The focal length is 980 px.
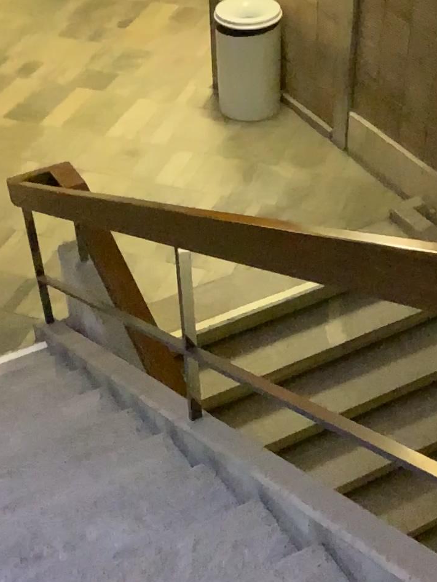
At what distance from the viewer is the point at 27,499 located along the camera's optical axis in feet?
10.5

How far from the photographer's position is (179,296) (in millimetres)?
2895

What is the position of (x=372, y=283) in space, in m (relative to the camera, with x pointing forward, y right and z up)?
(1.81, 0.29, 0.01)

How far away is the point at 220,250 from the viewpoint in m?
2.40

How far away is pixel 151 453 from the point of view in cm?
330

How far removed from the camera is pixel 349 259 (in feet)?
6.19

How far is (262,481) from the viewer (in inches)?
106

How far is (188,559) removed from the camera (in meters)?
2.59

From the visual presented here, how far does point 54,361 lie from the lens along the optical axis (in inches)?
183

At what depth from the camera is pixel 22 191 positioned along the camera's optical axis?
383cm
